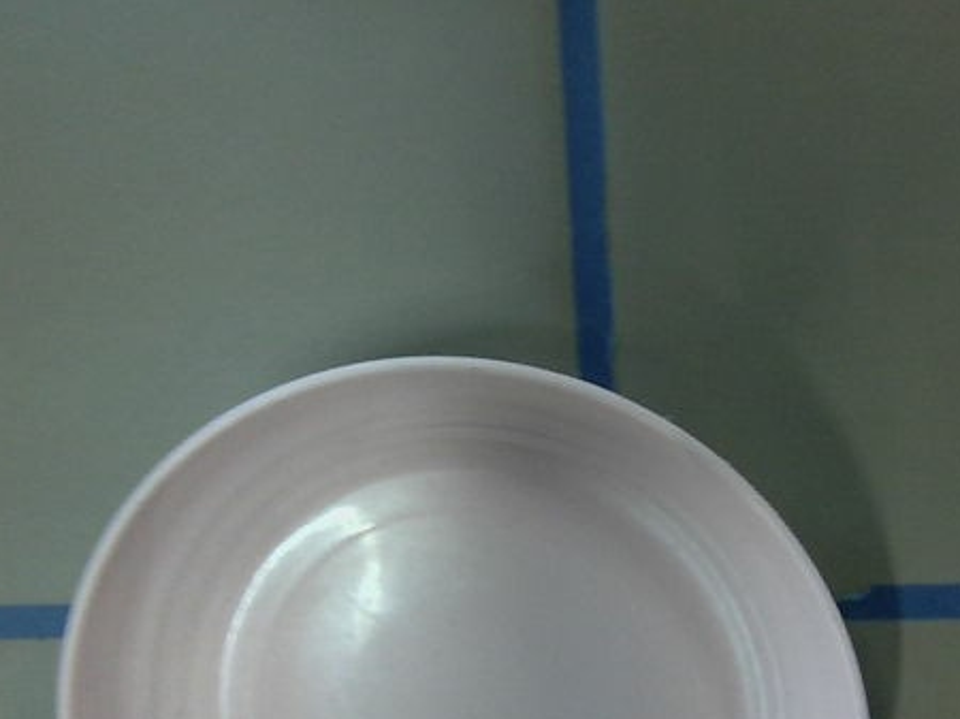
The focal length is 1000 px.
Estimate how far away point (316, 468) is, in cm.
27.3
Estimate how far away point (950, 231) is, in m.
0.268
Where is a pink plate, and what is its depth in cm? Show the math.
Location: (414, 579)
Endpoints: (64, 653), (861, 688)
Span in the image = √((861 − 64)² + (688 − 653)²) = 798 px
Physical span ≈ 21.8 cm
Depth = focal length × physical span / span in the image = 1000 × 21.8 / 798 = 27.3 cm
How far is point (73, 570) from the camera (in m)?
0.305
